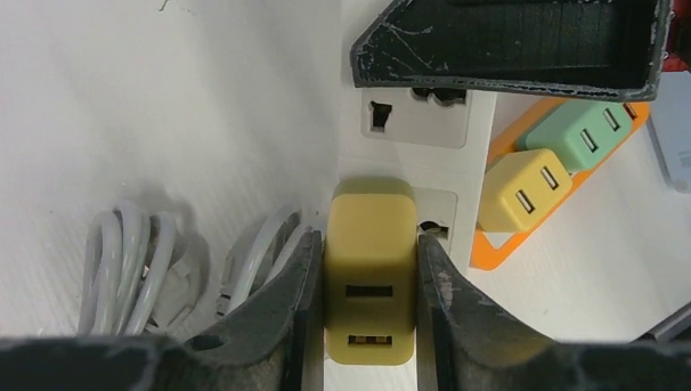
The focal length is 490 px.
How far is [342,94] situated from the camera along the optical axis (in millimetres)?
150

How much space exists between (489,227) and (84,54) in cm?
21.8

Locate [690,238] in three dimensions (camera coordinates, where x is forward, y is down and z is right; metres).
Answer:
(0.340, 0.032, 0.251)

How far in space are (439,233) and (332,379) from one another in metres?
0.148

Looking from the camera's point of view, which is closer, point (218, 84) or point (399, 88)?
point (399, 88)

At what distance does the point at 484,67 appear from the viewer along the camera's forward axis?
0.127 m

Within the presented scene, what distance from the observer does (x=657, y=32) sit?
0.103m

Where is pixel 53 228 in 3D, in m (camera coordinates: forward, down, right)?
(0.249, 0.016, -0.142)

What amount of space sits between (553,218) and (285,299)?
263 millimetres

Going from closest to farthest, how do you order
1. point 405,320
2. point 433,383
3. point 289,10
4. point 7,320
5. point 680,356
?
point 680,356 < point 433,383 < point 405,320 < point 7,320 < point 289,10

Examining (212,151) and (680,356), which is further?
(212,151)

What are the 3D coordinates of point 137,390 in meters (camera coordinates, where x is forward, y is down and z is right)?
(0.034, 0.013, -0.014)

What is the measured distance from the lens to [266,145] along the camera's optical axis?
0.896ft

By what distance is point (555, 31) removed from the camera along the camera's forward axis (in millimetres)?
116

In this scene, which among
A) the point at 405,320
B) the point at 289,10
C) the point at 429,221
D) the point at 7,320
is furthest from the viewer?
the point at 289,10

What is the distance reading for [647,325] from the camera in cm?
33.0

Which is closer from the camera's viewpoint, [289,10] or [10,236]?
[10,236]

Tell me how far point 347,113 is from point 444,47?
0.038 metres

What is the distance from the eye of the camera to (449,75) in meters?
0.131

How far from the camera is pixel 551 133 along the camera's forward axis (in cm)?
23.8

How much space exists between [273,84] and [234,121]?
0.097 ft

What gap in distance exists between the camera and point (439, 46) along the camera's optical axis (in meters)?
0.129

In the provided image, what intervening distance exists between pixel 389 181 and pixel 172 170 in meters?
0.146
